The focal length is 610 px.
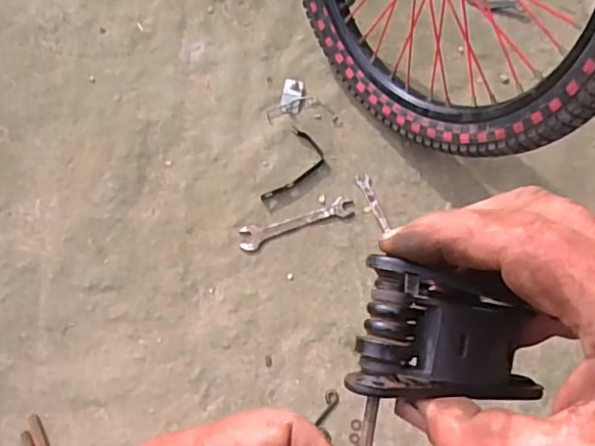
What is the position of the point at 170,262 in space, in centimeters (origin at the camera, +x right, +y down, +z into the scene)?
(-15.8, 4.9, 75.7)

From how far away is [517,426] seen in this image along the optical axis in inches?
7.30

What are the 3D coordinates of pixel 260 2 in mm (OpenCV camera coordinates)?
(-55, -324, 897)

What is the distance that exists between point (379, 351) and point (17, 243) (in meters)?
0.678

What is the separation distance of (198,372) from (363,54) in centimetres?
45.2

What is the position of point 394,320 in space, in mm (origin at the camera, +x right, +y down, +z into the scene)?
(31, 32, 198)

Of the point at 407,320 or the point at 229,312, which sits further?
the point at 229,312

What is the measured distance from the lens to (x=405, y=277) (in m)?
0.194

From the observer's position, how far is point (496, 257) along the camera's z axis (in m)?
0.176

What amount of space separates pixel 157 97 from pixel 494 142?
1.474ft

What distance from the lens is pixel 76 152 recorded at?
2.641 feet

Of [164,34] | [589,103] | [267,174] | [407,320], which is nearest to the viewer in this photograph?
[407,320]

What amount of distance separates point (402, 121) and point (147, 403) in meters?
0.459

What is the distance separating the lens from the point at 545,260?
168 mm

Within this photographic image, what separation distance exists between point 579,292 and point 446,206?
2.059ft

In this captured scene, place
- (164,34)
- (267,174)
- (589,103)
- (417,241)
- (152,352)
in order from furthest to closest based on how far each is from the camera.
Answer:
1. (164,34)
2. (267,174)
3. (152,352)
4. (589,103)
5. (417,241)

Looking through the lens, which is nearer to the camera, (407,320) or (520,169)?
(407,320)

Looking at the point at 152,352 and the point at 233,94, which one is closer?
the point at 152,352

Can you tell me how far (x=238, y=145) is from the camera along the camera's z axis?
2.662ft

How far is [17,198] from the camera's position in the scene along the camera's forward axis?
784mm

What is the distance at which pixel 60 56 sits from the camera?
0.860m

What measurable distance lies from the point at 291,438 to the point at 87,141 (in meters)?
0.689

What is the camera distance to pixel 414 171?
0.800 meters
